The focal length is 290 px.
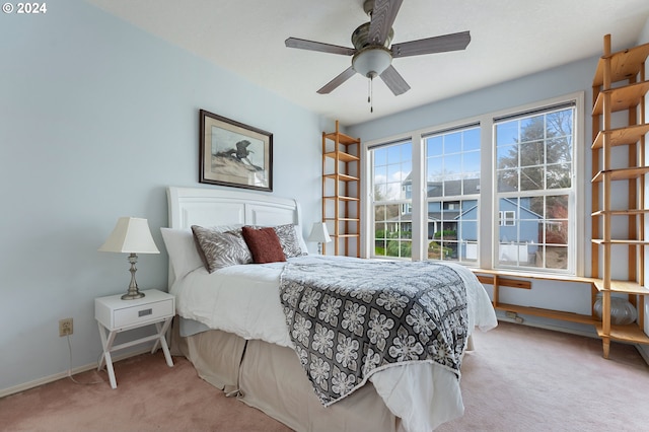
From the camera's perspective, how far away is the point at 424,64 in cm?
298

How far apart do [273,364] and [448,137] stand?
3543 mm

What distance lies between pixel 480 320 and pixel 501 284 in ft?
4.44

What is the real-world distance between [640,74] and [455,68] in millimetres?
1499

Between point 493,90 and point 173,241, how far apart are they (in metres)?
3.84

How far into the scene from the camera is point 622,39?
259 centimetres

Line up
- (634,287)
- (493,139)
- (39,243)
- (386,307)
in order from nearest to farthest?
(386,307) → (39,243) → (634,287) → (493,139)

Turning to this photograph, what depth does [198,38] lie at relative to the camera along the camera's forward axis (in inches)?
102

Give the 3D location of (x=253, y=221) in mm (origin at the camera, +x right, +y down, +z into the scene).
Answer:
(-807, 63, 3289)

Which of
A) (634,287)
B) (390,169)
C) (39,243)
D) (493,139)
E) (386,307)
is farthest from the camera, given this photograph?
(390,169)

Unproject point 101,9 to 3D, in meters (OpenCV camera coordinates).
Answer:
(-1.73, -1.60, 2.26)

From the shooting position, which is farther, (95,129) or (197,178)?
(197,178)

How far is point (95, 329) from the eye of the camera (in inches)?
86.6

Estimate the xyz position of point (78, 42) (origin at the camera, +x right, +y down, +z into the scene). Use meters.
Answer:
(-1.82, -1.29, 2.16)

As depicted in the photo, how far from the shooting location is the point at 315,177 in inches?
172

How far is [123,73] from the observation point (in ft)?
7.79

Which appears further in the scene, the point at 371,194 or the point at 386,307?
the point at 371,194

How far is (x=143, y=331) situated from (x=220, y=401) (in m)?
1.14

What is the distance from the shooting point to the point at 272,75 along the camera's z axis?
3229 mm

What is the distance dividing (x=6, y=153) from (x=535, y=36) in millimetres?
4078

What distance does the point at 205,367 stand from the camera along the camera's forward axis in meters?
2.14

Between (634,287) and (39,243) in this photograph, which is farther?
(634,287)

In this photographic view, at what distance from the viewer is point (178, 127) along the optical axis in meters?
2.75
